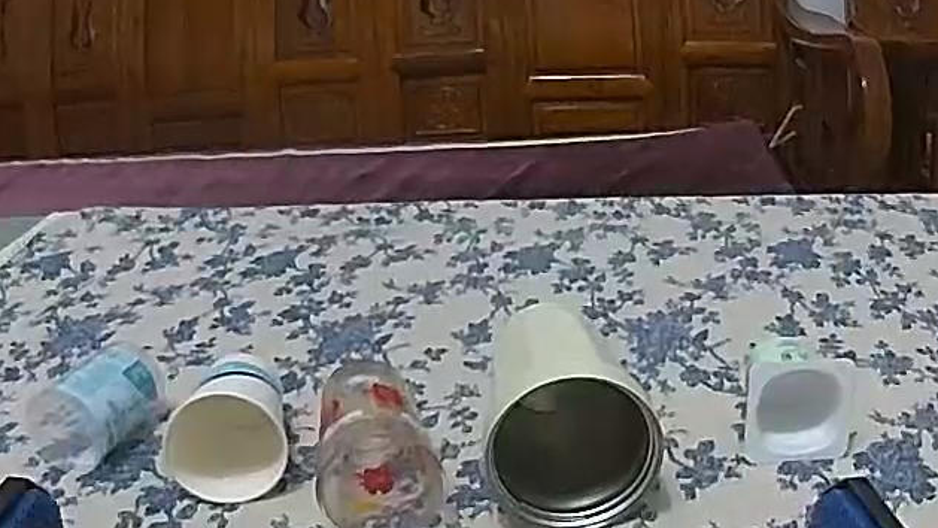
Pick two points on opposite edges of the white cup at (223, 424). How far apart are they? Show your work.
Actual span ≈ 7.0 cm
Endpoints: (188, 395), (282, 474)
Apparent span = √((282 − 188)² + (474 − 395)²) = 123 px
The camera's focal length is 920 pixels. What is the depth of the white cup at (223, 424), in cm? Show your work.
Distance = focal length × actual span ÷ apparent span = 920 × 7.0 ÷ 123 = 52.4 cm
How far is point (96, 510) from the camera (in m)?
0.50
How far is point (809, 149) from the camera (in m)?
1.18
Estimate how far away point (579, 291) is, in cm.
72.8
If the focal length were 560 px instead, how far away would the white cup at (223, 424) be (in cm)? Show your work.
Distance = focal length × actual span ÷ apparent span = 560 × 7.0 ÷ 123 = 31.9 cm
